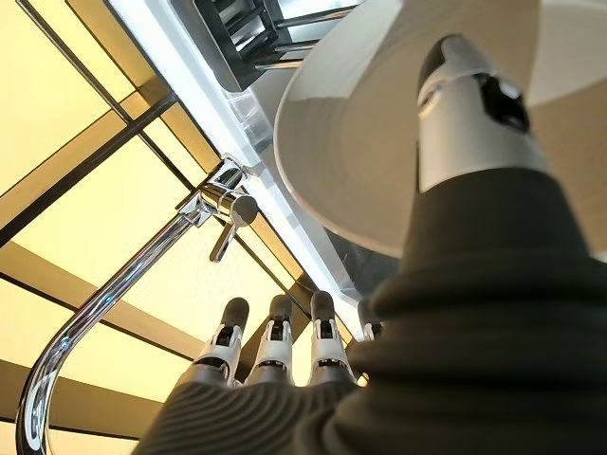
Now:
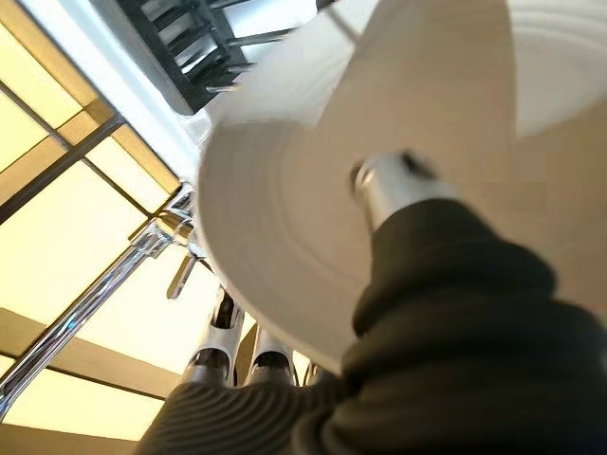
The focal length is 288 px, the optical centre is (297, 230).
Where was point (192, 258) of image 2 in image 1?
[233, 225]
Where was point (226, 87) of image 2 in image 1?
[273, 65]
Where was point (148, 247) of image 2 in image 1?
[192, 217]
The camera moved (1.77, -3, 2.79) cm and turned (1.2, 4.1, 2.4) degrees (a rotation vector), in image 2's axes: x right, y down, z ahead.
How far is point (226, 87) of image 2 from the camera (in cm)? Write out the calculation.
Match in image 1: (273, 65)
Lens distortion: small
Without the rotation = (273, 65) rotated by (-1.2, -4.1, -2.4) degrees = (246, 73)
Shift in x = 246 − 226 = 20 px
Pixels from centre = 246 − 297 = -51 px
Depth = (focal length × move right − pixels from centre × move ahead) / shift = (288 × 1.77 − (-51) × 2.79) / 20 = (509.76 − (-142.29)) / 20 = 652.05 / 20 = 32.6 cm
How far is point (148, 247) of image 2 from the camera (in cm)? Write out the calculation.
Match in image 1: (192, 217)
Lens distortion: small
Without the rotation = (192, 217) rotated by (-1.2, -4.1, -2.4) degrees = (168, 228)
Shift in x = 168 − 148 = 20 px
Pixels from centre = 168 − 297 = -129 px
Depth = (focal length × move right − pixels from centre × move ahead) / shift = (288 × 1.77 − (-129) × 2.79) / 20 = (509.76 − (-359.91)) / 20 = 869.67 / 20 = 43.5 cm
